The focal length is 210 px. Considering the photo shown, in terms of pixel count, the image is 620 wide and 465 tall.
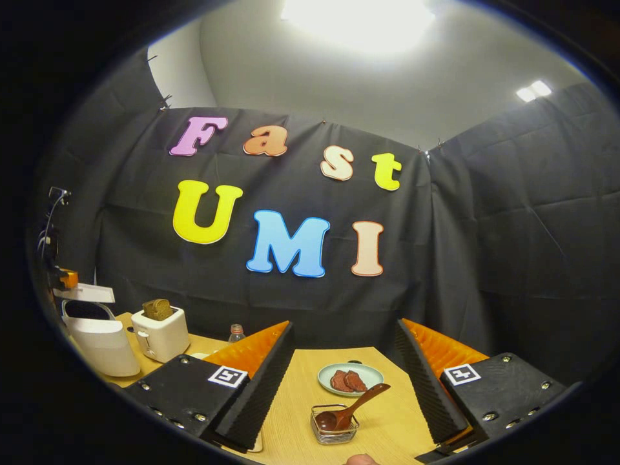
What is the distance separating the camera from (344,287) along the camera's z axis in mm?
883

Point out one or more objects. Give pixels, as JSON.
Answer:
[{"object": "brown wooden spoon", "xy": [361, 402]}, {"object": "white rice cooker", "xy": [101, 342]}, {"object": "small clear chopstick holder", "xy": [336, 435]}]

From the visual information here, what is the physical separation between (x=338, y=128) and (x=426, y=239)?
0.932m

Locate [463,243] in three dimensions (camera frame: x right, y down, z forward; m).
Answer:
(0.710, 0.059, 0.778)

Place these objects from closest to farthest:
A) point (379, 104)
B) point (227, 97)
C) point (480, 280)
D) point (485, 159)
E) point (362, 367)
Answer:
point (362, 367) < point (480, 280) < point (485, 159) < point (379, 104) < point (227, 97)

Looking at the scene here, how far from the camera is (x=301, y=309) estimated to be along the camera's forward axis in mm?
830

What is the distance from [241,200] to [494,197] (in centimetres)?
116.9

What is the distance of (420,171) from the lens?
1.149m

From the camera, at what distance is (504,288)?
0.504 metres

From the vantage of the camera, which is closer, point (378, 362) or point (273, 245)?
point (378, 362)

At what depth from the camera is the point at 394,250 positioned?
95.9 cm

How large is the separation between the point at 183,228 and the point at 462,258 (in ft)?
4.138

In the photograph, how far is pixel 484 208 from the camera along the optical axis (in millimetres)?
709

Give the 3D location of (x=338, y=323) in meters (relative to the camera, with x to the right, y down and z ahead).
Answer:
(0.111, 0.454, 0.833)

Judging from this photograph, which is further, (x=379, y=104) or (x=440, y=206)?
(x=379, y=104)

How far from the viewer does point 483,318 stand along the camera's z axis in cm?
54.3

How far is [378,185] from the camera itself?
1.074m

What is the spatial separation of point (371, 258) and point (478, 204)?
625mm
